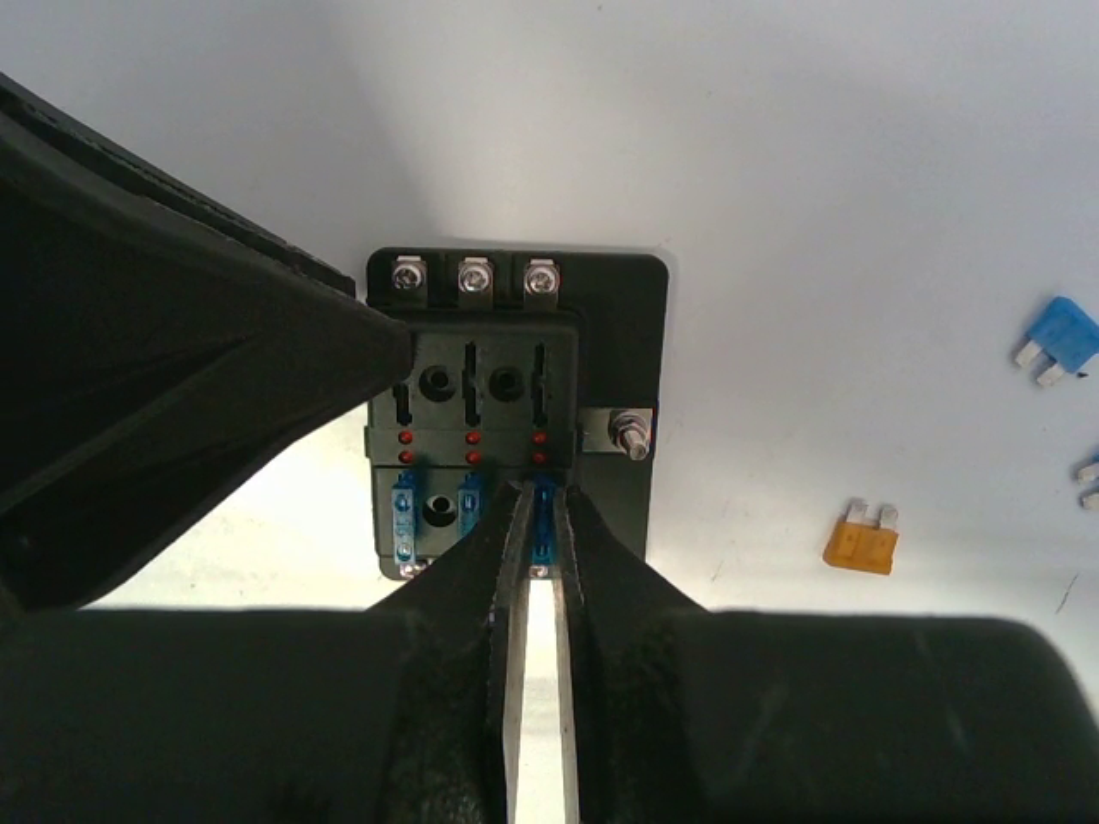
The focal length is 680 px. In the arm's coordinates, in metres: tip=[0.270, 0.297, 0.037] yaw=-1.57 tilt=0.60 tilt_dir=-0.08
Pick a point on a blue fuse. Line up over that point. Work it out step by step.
Blue fuse: at (1067, 335)
Going straight down, the gripper lands at: (528, 489)
Error right in the picture ≈ 0.140 m
Error up in the picture ≈ 0.031 m
Picture right, in the arm's axes = (cos(yaw), sin(yaw)) = (cos(-1.57), sin(-1.57)) = (0.001, -1.000)
Picture up, in the arm's axes = (-sin(yaw), cos(yaw)) = (1.000, 0.001)
Move = error right × picture right + error up × picture up = 0.140 × (0.001, -1.000) + 0.031 × (1.000, 0.001) = (0.031, -0.140) m
Goal = tip + move = (0.270, 0.297) + (0.031, -0.140) = (0.301, 0.157) m
Distance to move = √(0.031² + (-0.140)²) = 0.143 m
Already lined up (within 0.02 m)? 0.143 ≥ 0.02, so no
